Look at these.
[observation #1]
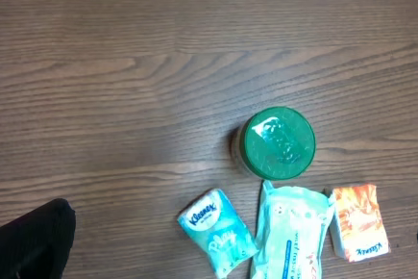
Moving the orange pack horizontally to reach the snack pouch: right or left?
left
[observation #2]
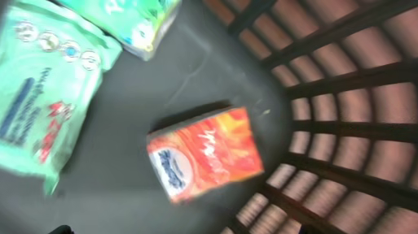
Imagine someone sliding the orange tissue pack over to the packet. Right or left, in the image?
left
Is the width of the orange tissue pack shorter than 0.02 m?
No
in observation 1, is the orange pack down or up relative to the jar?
down
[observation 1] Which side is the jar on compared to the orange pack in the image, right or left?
left
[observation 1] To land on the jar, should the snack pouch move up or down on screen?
up
